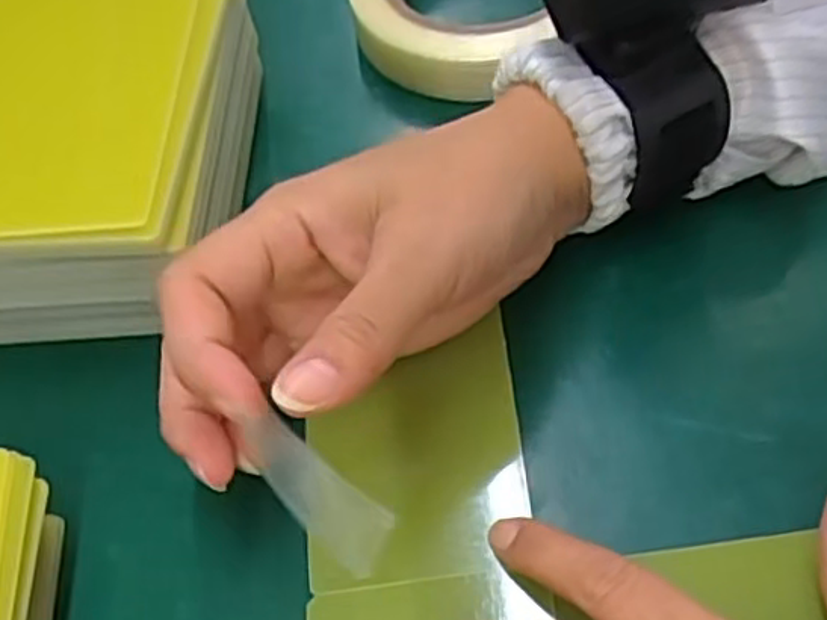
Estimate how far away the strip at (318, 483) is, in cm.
23.4
